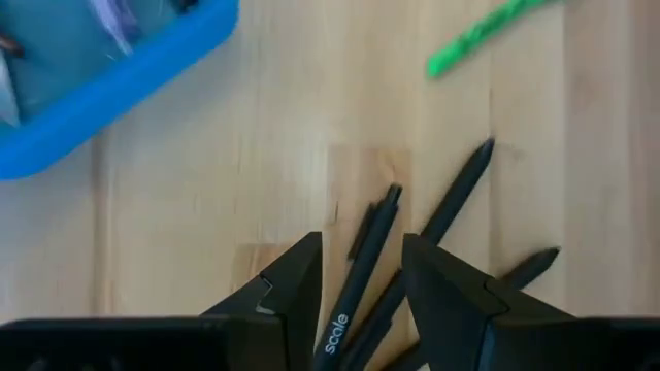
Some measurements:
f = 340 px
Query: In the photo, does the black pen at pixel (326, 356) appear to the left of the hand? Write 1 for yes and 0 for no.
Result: 1
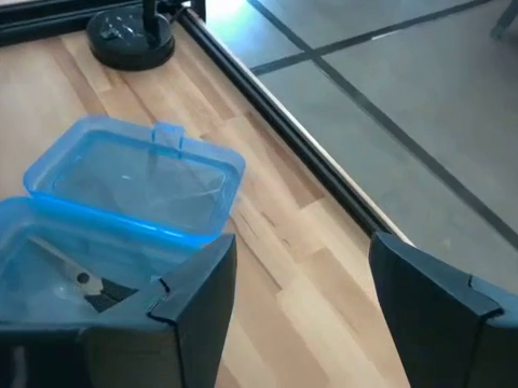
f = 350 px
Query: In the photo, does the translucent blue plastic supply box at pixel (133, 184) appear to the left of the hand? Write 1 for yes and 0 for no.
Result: 1
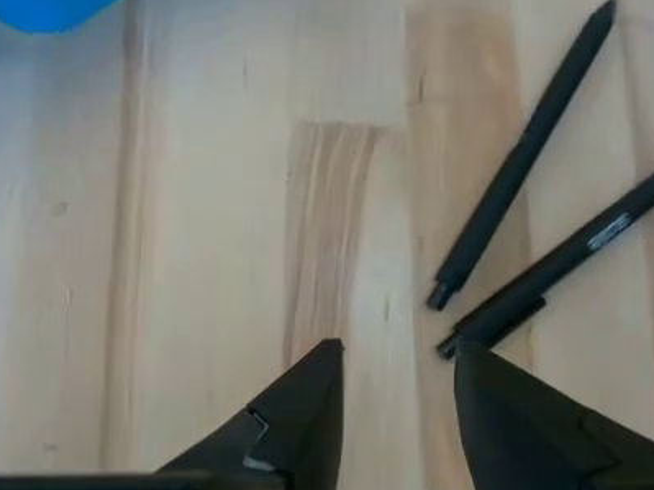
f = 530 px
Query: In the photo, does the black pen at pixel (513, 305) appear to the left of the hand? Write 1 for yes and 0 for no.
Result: 0
